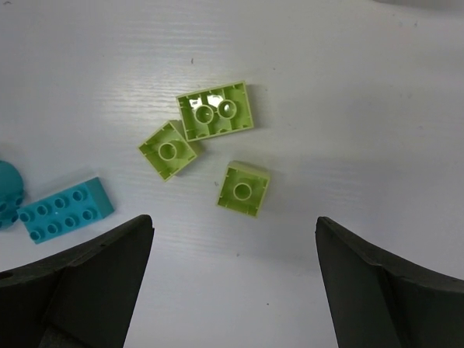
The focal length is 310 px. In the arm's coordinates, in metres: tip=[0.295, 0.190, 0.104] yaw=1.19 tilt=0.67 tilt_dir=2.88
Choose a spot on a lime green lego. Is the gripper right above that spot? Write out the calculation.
Lime green lego: pixel (214, 112)
Spot straight below the gripper: (246, 190)
Error right in the image ≈ -0.021 m
Error up in the image ≈ 0.054 m
Image right, in the arm's axes = (cos(yaw), sin(yaw)) = (cos(1.19), sin(1.19)) = (0.372, 0.928)
Image up, in the arm's axes = (-sin(yaw), cos(yaw)) = (-0.928, 0.372)
Move = error right * image right + error up * image up = -0.021 * (0.372, 0.928) + 0.054 * (-0.928, 0.372) = (-0.058, 0.001) m
New position = tip + move = (0.295, 0.190) + (-0.058, 0.001) = (0.237, 0.191) m
Length of the move = sqrt((-0.058)^2 + 0.001^2) = 0.058 m
Lined up (within 0.02 m)? 0.058 >= 0.02, so no
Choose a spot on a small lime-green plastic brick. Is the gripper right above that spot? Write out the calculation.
Small lime-green plastic brick: pixel (168, 151)
Spot straight below the gripper: (246, 190)
Error right in the image ≈ -0.056 m
Error up in the image ≈ 0.027 m
Image right, in the arm's axes = (cos(yaw), sin(yaw)) = (cos(1.19), sin(1.19)) = (0.372, 0.928)
Image up, in the arm's axes = (-sin(yaw), cos(yaw)) = (-0.928, 0.372)
Move = error right * image right + error up * image up = -0.056 * (0.372, 0.928) + 0.027 * (-0.928, 0.372) = (-0.046, -0.042) m
New position = tip + move = (0.295, 0.190) + (-0.046, -0.042) = (0.249, 0.148) m
Length of the move = sqrt((-0.046)^2 + (-0.042)^2) = 0.062 m
Lined up (within 0.02 m)? 0.062 >= 0.02, so no
